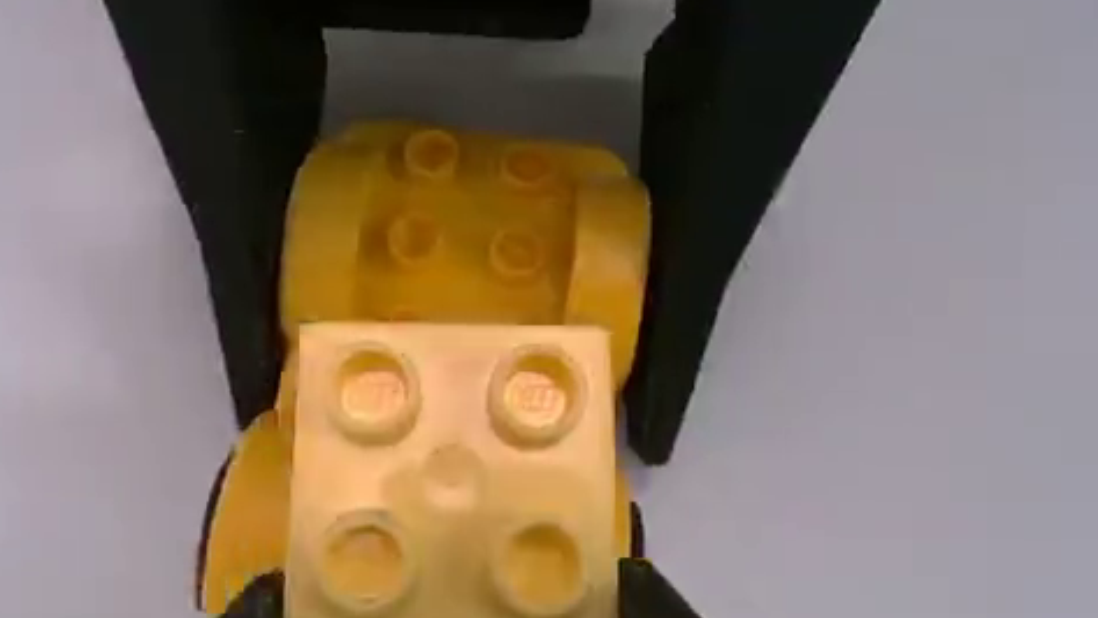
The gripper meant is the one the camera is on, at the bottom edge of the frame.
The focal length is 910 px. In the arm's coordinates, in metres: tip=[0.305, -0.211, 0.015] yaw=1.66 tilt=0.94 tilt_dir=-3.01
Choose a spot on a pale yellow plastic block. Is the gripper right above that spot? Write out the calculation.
Pale yellow plastic block: pixel (453, 551)
Going straight down, the gripper lands at: (453, 616)
Offset right in the image ≈ 0.001 m
Offset up in the image ≈ 0.005 m
Image right, in the arm's axes = (cos(yaw), sin(yaw)) = (cos(1.66), sin(1.66)) = (-0.089, 0.996)
Image up, in the arm's axes = (-sin(yaw), cos(yaw)) = (-0.996, -0.089)
Move = offset right * image right + offset up * image up = 0.001 * (-0.089, 0.996) + 0.005 * (-0.996, -0.089) = (-0.005, 0.001) m
New position = tip + move = (0.305, -0.211) + (-0.005, 0.001) = (0.300, -0.210) m
Length of the move = sqrt((-0.005)^2 + 0.001^2) = 0.005 m
Lined up (within 0.02 m)? 0.005 < 0.02, so yes
